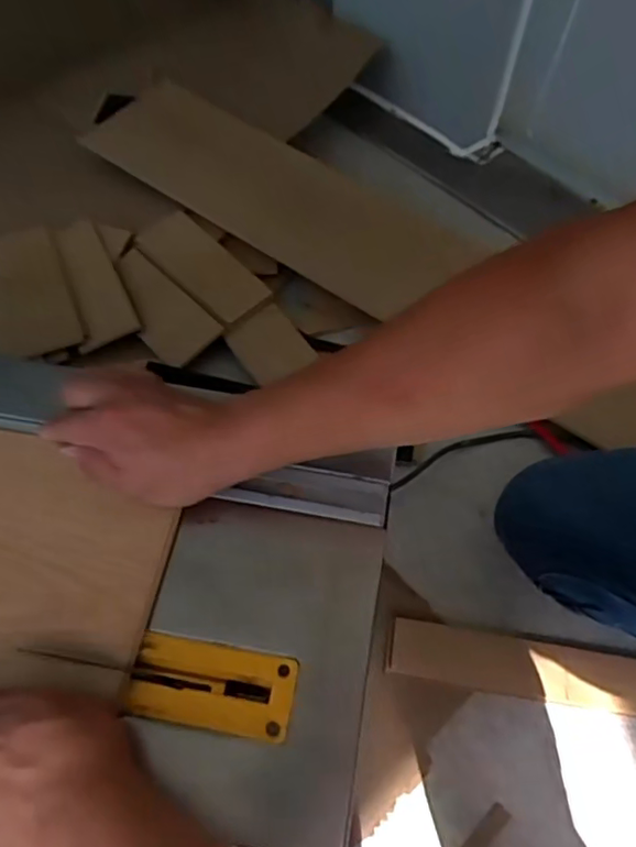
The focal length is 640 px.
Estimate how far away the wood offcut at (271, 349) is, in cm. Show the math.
Endpoints: (246, 317), (292, 373)
Actual size: about 9.7 cm
Apparent size = sqrt((292 - 246)^2 + (373 - 317)^2) = 72 px
Depth = focal length * actual size / apparent size = 640 * 9.7 / 72 = 86.2 cm
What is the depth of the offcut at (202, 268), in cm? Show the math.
Endpoints: (151, 225), (249, 312)
Actual size: about 18.7 cm
Apparent size = sqrt((249 - 151)^2 + (312 - 225)^2) = 131 px
Depth = focal length * actual size / apparent size = 640 * 18.7 / 131 = 91.4 cm
